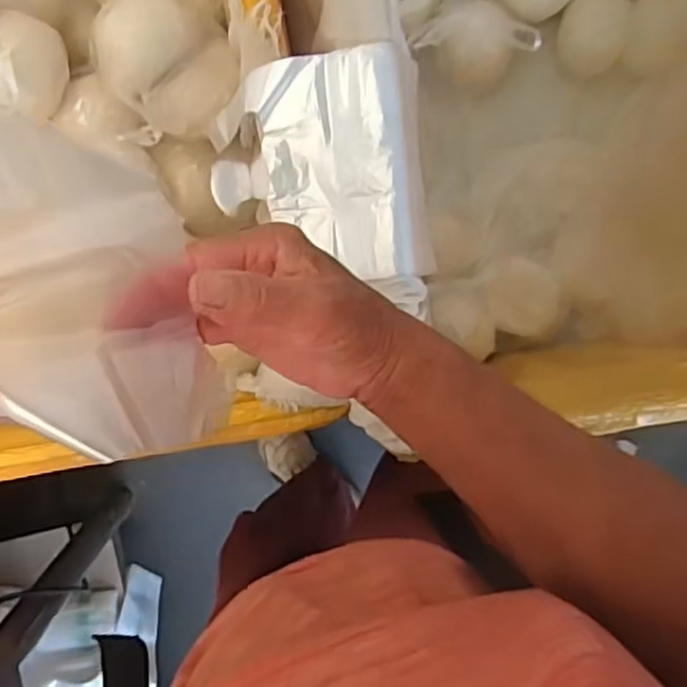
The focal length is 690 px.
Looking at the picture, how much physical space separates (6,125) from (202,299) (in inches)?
3.91

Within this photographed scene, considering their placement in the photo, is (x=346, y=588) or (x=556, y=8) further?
(x=556, y=8)

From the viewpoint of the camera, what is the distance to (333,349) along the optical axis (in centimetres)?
28.8

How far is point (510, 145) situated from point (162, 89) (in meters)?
0.414

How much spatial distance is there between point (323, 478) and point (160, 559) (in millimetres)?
299

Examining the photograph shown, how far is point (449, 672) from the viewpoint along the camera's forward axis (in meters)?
0.303

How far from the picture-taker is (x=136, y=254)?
0.921ft

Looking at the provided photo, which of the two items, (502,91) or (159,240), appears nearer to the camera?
(159,240)

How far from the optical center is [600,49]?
73.9 centimetres

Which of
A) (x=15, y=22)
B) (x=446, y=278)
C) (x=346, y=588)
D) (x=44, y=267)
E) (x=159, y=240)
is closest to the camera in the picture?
(x=44, y=267)

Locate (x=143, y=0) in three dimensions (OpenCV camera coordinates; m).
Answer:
(-0.150, -0.257, 0.492)

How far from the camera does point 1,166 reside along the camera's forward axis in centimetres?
24.6

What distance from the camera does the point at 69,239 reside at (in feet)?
0.857

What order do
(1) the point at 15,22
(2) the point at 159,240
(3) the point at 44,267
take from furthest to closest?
(1) the point at 15,22 > (2) the point at 159,240 > (3) the point at 44,267

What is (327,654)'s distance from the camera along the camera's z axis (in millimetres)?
333

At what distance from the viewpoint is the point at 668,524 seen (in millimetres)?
314

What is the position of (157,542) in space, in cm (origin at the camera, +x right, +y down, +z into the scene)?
(-30.6, 32.1, 116.7)

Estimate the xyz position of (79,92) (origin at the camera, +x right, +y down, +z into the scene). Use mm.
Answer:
(-211, -201, 530)

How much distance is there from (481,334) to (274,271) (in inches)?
17.09

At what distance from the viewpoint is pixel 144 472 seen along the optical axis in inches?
46.62

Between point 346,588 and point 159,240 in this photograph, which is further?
point 346,588

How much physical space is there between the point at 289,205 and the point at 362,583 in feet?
0.836

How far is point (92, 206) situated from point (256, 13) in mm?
288
